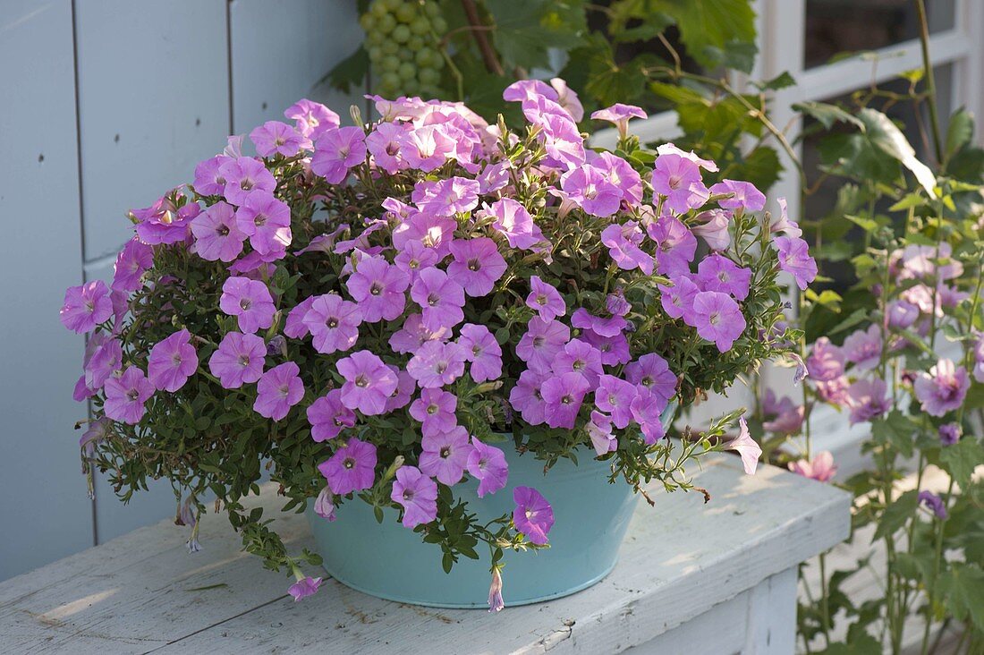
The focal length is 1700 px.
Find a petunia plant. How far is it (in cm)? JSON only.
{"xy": [427, 317], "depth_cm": 135.5}
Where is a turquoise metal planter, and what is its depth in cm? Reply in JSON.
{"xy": [470, 578], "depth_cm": 151.0}
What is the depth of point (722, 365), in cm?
147.7
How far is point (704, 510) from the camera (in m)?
1.763
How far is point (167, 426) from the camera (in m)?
1.420
